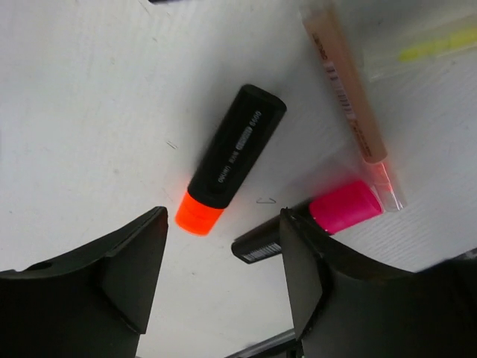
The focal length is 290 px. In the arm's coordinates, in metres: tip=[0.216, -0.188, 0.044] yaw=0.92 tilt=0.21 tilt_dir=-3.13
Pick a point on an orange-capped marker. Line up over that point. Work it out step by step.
Orange-capped marker: at (231, 153)
Where the gripper would land: (228, 188)
Error right in the image ≈ 0.002 m
Error up in the image ≈ 0.024 m
Image right, in the arm's axes = (cos(yaw), sin(yaw)) = (cos(0.92), sin(0.92)) = (0.606, 0.796)
Image up, in the arm's axes = (-sin(yaw), cos(yaw)) = (-0.796, 0.606)
Move = error right · image right + error up · image up = 0.002 · (0.606, 0.796) + 0.024 · (-0.796, 0.606) = (-0.018, 0.016) m
Target = tip + move = (0.216, -0.188) + (-0.018, 0.016) = (0.198, -0.172) m
Length of the move = √((-0.018)² + 0.016²) = 0.024 m
Already lined up (within 0.02 m)? 0.024 ≥ 0.02, so no
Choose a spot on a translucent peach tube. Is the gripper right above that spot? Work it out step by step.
Translucent peach tube: at (350, 89)
Where the gripper would land: (228, 188)
Error right in the image ≈ 0.052 m
Error up in the image ≈ 0.059 m
Image right, in the arm's axes = (cos(yaw), sin(yaw)) = (cos(0.92), sin(0.92)) = (0.606, 0.796)
Image up, in the arm's axes = (-sin(yaw), cos(yaw)) = (-0.796, 0.606)
Move = error right · image right + error up · image up = 0.052 · (0.606, 0.796) + 0.059 · (-0.796, 0.606) = (-0.015, 0.077) m
Target = tip + move = (0.216, -0.188) + (-0.015, 0.077) = (0.201, -0.111) m
Length of the move = √((-0.015)² + 0.077²) = 0.078 m
Lined up (within 0.02 m)? 0.078 ≥ 0.02, so no
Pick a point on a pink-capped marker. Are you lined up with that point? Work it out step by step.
Pink-capped marker: at (339, 209)
Where the gripper would land: (228, 188)
Error right in the image ≈ 0.063 m
Error up in the image ≈ -0.009 m
Image right, in the arm's axes = (cos(yaw), sin(yaw)) = (cos(0.92), sin(0.92)) = (0.606, 0.796)
Image up, in the arm's axes = (-sin(yaw), cos(yaw)) = (-0.796, 0.606)
Move = error right · image right + error up · image up = 0.063 · (0.606, 0.796) + (-0.009) · (-0.796, 0.606) = (0.045, 0.045) m
Target = tip + move = (0.216, -0.188) + (0.045, 0.045) = (0.261, -0.143) m
Length of the move = √(0.045² + 0.045²) = 0.064 m
Lined up (within 0.02 m)? 0.064 ≥ 0.02, so no
